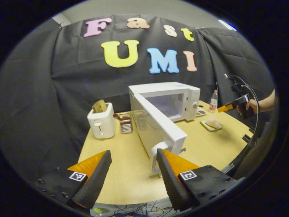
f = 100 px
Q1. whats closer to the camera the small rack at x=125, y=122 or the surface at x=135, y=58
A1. In the depth comparison of the small rack at x=125, y=122 and the surface at x=135, y=58, the closer one is the small rack at x=125, y=122.

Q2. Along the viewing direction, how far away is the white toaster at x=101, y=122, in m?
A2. From the viewpoint of this photo, the white toaster at x=101, y=122 is 0.460 meters away.

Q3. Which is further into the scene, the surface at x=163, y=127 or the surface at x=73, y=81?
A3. Of the surface at x=163, y=127 and the surface at x=73, y=81, the more distant from the viewpoint is the surface at x=73, y=81.

